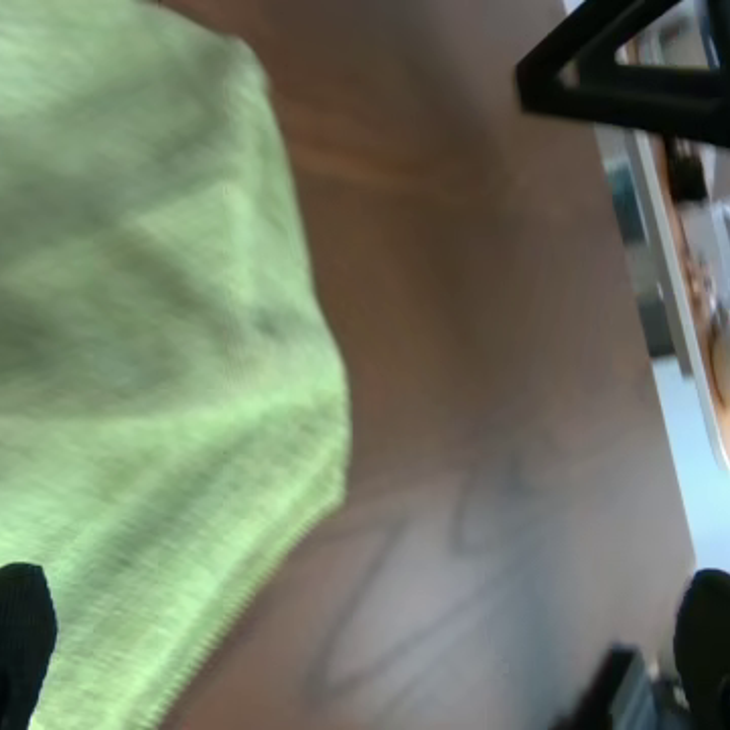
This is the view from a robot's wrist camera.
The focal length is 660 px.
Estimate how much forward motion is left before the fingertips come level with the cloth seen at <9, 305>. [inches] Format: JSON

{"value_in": 4.8}

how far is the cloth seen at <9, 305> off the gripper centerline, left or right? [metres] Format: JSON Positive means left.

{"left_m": 0.108}

